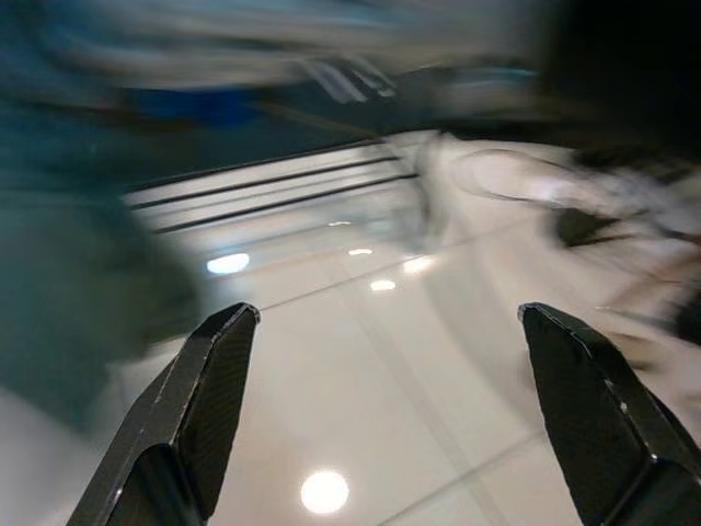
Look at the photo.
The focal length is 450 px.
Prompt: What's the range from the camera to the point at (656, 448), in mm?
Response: 65mm.

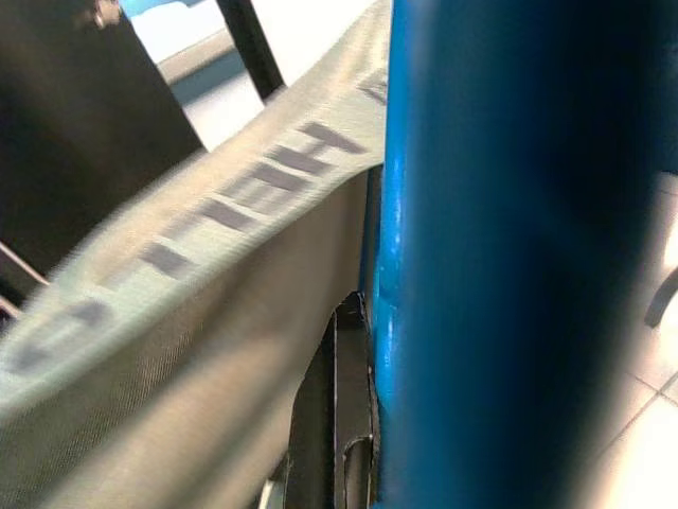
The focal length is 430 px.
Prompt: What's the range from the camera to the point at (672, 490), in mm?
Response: 695mm.

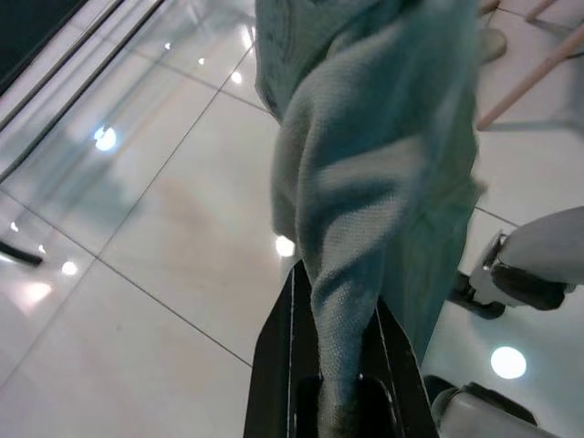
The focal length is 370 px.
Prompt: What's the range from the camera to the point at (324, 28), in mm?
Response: 82mm.

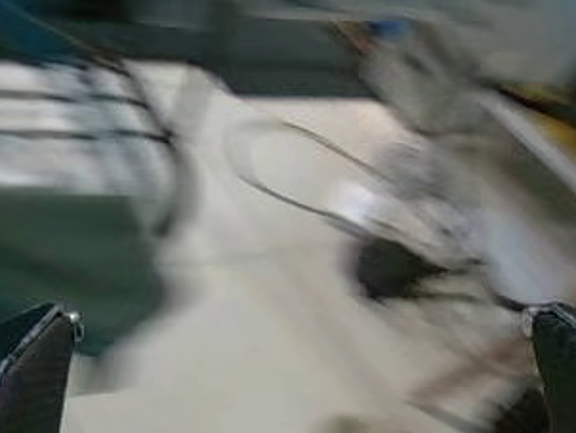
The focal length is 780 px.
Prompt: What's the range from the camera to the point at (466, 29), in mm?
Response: 225mm.

